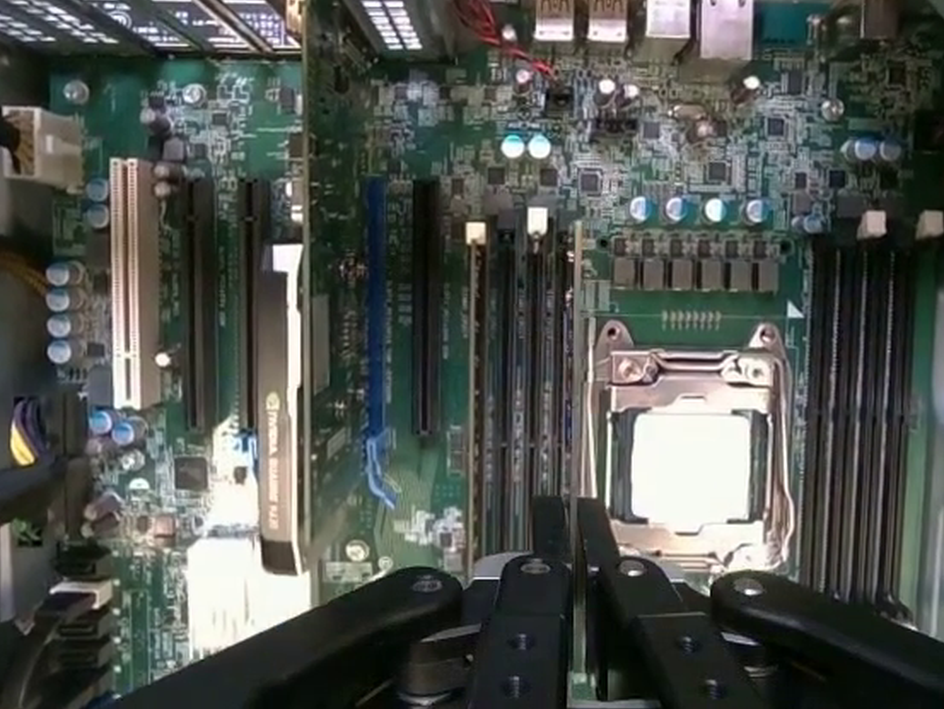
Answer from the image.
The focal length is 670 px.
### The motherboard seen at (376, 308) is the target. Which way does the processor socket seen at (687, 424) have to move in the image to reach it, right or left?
left

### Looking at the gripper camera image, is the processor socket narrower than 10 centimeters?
yes

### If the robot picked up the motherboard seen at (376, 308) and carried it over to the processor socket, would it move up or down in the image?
down

